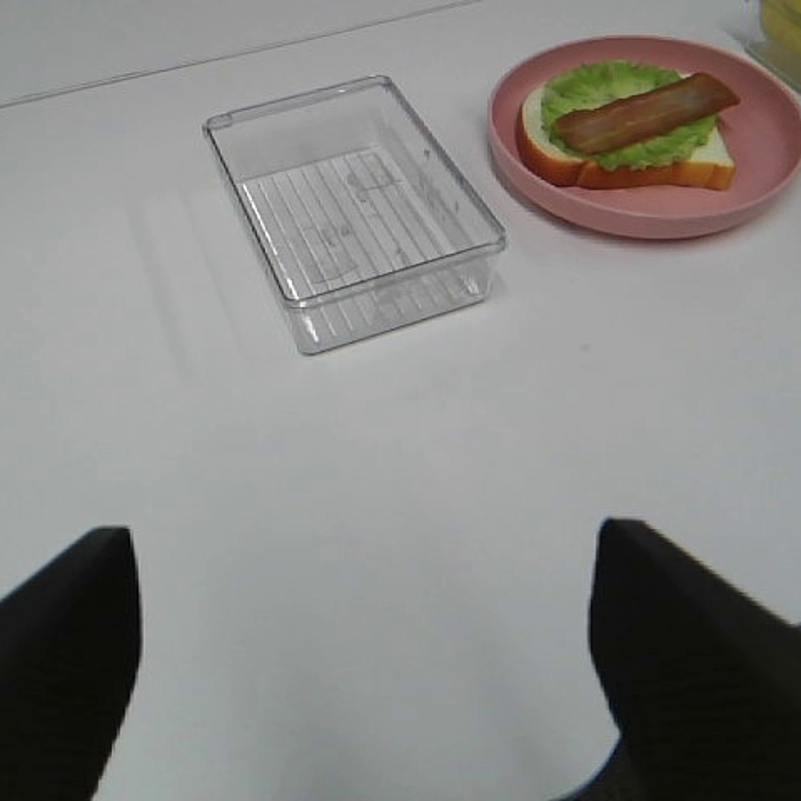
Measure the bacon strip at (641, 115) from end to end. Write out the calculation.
Actual span: about 12.3 cm
Edges: (564, 139), (730, 88)
Span in the image = sqrt((730 - 564)^2 + (139 - 88)^2) = 174 px
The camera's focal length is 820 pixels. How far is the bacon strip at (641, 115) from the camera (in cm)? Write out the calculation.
Distance = focal length * actual span / span in the image = 820 * 12.3 / 174 = 58.0 cm
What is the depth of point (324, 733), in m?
0.340
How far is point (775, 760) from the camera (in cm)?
7.4
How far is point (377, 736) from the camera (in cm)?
33.8
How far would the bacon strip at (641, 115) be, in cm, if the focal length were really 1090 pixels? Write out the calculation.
Distance = focal length * actual span / span in the image = 1090 * 12.3 / 174 = 77.1 cm
